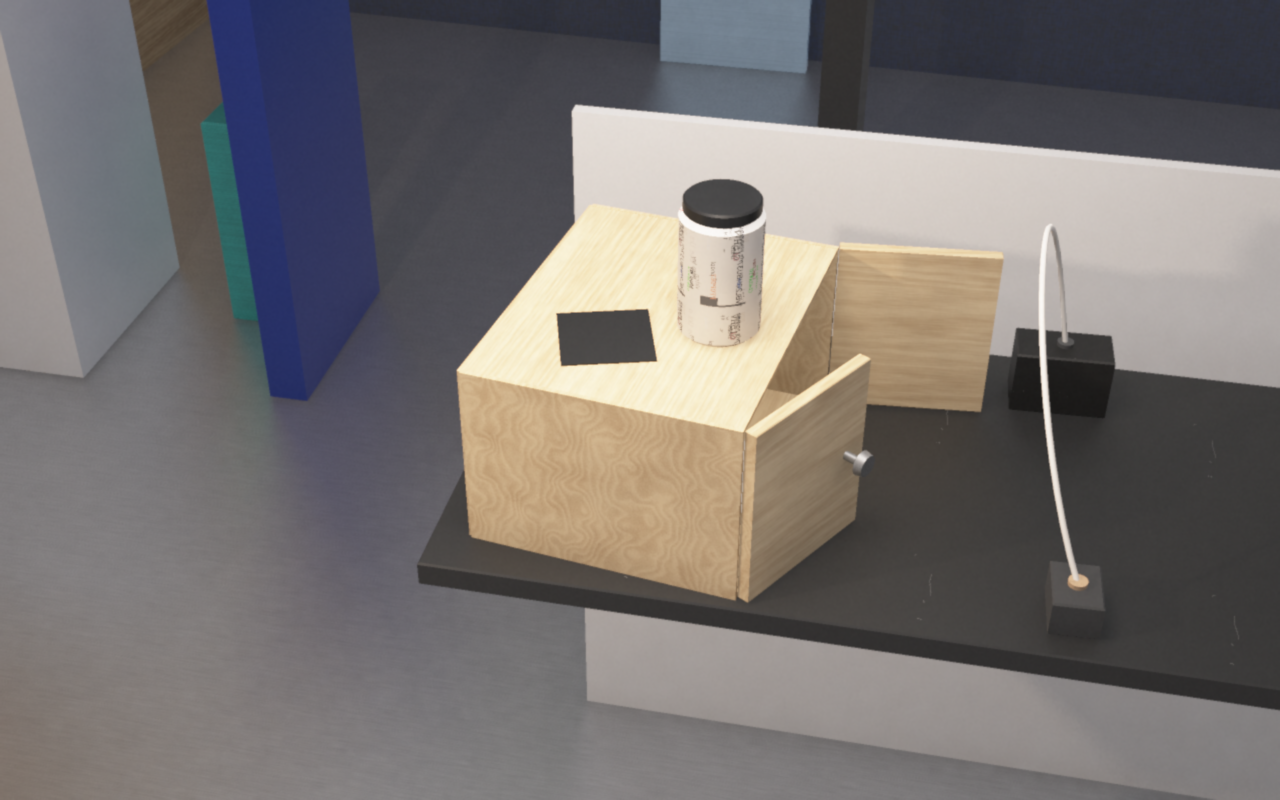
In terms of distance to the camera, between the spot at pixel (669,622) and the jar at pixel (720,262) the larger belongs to the spot at pixel (669,622).
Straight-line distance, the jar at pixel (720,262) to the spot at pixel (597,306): 0.18m.
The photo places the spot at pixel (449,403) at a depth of 3.53m.
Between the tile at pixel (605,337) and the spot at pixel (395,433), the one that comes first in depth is the tile at pixel (605,337).
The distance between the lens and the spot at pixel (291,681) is 2.85m.
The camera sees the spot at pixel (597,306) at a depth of 1.70m.
